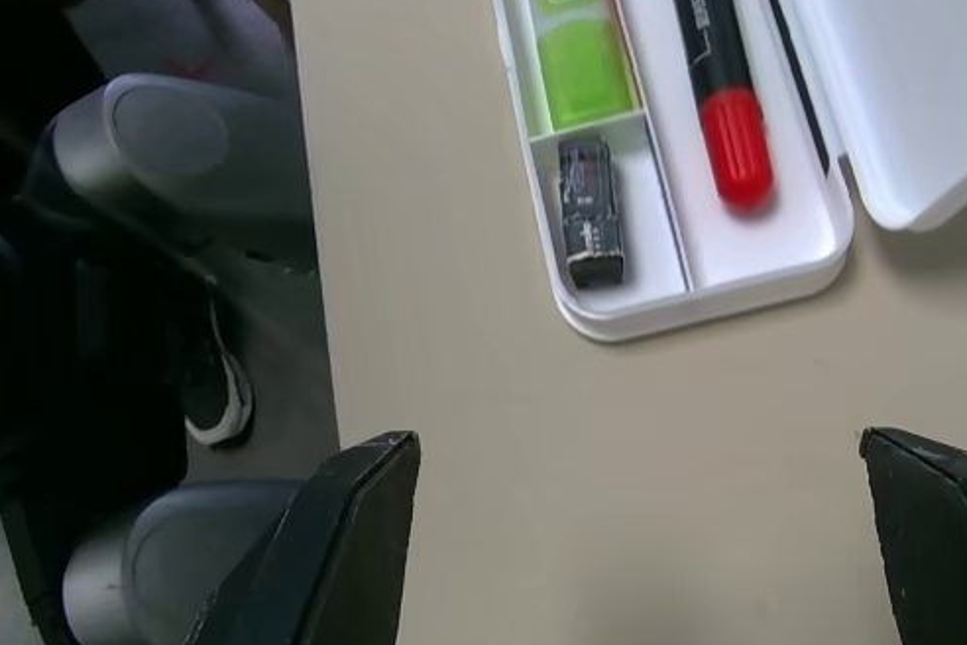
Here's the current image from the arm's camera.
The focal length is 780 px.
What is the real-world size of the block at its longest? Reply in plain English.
It's 46 millimeters long.
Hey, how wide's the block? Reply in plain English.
Looks like 17 millimeters.
